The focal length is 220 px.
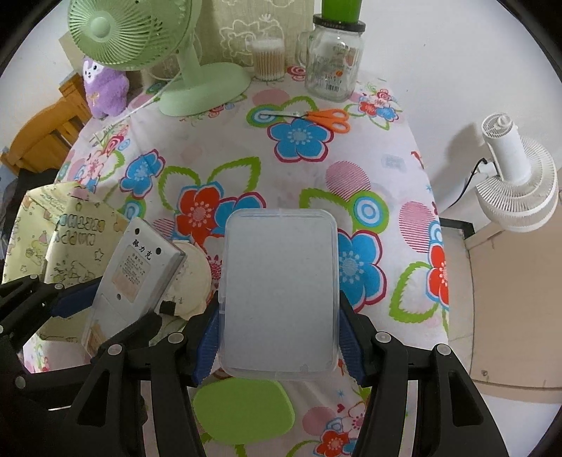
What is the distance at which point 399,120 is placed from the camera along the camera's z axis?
27.4 centimetres

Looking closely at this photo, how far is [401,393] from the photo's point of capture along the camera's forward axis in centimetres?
4.5

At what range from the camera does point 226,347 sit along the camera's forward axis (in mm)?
92

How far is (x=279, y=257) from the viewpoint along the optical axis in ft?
0.330

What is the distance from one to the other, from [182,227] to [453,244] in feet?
4.394

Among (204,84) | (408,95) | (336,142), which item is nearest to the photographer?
(336,142)

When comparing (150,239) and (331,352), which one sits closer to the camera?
(331,352)

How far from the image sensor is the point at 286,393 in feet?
0.525

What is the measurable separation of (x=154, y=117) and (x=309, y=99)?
0.886ft

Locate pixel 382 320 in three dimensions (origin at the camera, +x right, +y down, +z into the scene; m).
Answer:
(0.099, 0.076, 0.180)

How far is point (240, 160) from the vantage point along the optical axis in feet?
0.803

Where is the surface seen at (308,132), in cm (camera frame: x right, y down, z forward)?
(3.9, -14.3, 25.9)

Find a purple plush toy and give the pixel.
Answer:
(105, 87)

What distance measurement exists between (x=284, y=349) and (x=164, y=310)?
146 millimetres

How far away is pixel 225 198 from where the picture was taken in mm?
227

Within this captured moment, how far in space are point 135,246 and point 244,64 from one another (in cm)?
43.4

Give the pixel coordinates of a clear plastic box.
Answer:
(279, 291)

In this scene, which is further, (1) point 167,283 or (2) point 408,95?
(2) point 408,95

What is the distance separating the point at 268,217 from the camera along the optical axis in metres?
0.106

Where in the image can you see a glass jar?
(332, 59)

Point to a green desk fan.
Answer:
(141, 35)
